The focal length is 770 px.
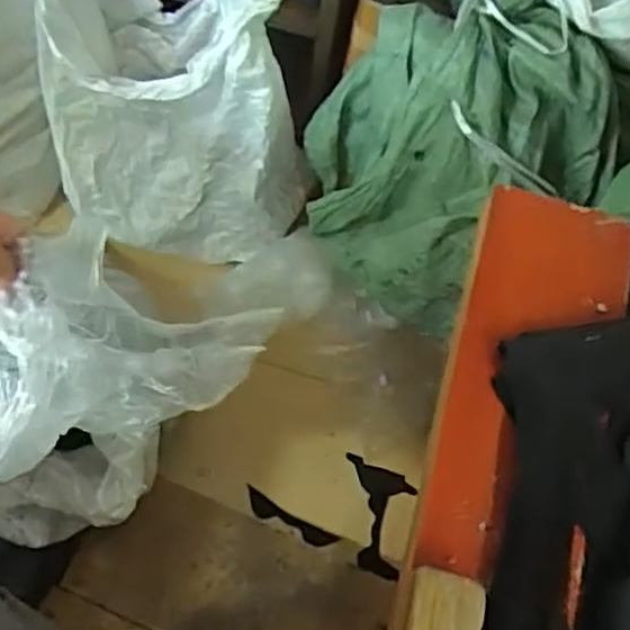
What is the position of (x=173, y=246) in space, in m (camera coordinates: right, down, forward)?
(-0.292, -0.141, 1.582)

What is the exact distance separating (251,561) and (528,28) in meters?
0.97

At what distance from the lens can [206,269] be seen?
1594mm

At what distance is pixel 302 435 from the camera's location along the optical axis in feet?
5.10

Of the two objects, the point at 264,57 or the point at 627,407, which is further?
the point at 264,57

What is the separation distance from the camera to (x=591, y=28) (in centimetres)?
116.1

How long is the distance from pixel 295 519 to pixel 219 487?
159mm

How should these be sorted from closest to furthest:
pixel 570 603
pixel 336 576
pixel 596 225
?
pixel 570 603 < pixel 596 225 < pixel 336 576

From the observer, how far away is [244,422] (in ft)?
5.12

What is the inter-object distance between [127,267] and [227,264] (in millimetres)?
209

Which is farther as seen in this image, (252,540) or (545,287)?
(252,540)

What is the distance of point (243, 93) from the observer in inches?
49.53

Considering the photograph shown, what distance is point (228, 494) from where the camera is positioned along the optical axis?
1.50 m

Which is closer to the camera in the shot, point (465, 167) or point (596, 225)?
point (596, 225)

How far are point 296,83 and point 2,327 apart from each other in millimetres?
1068

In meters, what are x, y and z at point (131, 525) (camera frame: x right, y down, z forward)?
(-0.310, 0.356, 1.286)

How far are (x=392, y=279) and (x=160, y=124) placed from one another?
0.51 metres

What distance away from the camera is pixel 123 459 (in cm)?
120.7

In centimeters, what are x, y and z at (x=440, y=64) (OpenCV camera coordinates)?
(18.7, -37.3, 115.7)

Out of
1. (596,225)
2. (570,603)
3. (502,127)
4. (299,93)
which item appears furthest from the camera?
(299,93)

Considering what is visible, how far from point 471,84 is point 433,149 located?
0.14 metres

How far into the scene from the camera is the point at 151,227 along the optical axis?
61.83 inches

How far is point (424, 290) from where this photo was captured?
4.538 ft
